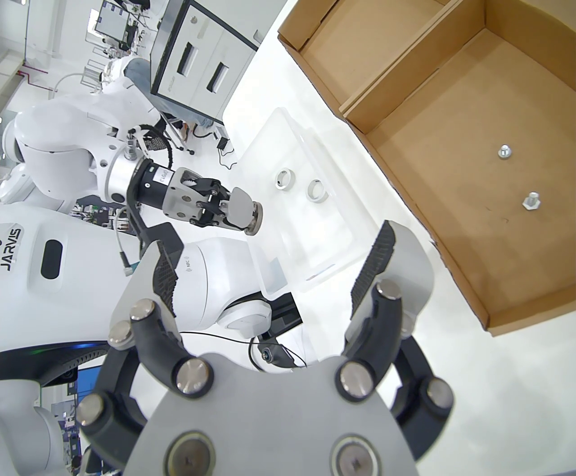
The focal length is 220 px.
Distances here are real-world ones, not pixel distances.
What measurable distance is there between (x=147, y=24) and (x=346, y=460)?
604.9 cm

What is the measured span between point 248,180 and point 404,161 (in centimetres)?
33.1

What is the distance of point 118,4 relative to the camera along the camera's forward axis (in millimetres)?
3710

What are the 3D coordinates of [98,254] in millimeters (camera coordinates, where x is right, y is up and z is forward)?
(-315, -42, 372)

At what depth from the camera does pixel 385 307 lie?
6.8 cm

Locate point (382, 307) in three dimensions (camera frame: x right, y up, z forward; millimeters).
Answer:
(34, -25, 68)

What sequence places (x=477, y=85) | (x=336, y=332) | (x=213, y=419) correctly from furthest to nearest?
(x=336, y=332)
(x=477, y=85)
(x=213, y=419)

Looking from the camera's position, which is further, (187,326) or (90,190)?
(187,326)

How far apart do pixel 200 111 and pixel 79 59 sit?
5529mm

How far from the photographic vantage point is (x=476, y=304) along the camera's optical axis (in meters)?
0.207

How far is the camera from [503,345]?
0.215 meters

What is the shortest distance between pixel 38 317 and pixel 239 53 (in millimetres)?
1028

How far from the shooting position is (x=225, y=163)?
2.139 m

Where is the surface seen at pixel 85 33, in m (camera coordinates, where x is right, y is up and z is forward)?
(-3.709, 3.836, 3.753)

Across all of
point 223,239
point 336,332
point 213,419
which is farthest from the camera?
point 223,239

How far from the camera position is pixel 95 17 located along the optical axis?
12.030 feet

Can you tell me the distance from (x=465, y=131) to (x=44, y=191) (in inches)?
21.07

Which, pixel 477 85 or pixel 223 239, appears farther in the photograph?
pixel 223 239

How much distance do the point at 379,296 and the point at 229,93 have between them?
3.716ft

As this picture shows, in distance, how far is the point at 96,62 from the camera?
407.9 centimetres

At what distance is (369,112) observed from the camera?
0.318 metres

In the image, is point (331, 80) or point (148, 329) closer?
point (148, 329)

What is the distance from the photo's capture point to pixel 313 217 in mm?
428
